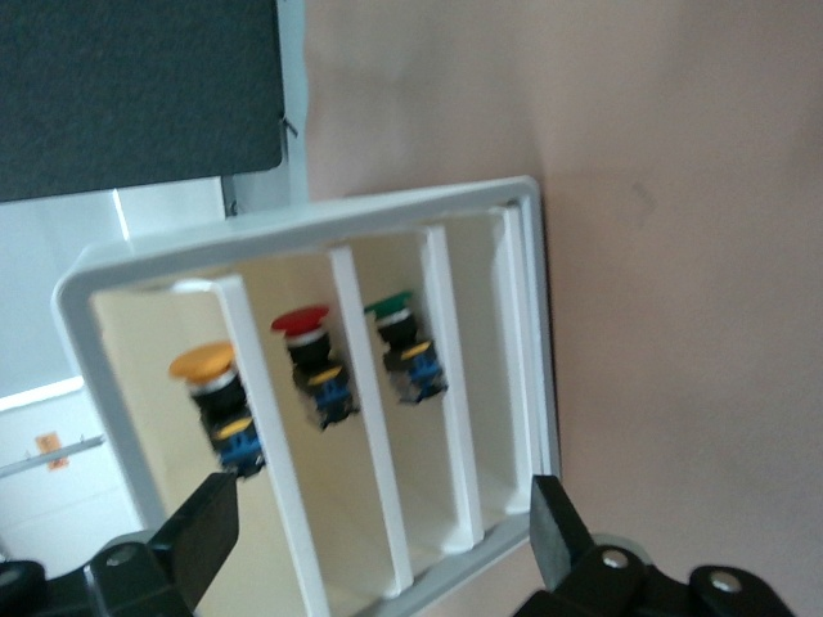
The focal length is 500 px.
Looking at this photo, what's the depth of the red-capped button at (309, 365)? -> 0.329 m
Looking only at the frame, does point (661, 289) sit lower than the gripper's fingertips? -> no
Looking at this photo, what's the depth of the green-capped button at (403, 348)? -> 0.352 m
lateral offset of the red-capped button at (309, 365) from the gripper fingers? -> 0.060 m to the left
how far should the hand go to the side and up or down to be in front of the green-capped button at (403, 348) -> 0.001 m to the right / 0.021 m up
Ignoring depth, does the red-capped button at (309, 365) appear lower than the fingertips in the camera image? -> no
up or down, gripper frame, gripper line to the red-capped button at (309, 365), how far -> 0.014 m up
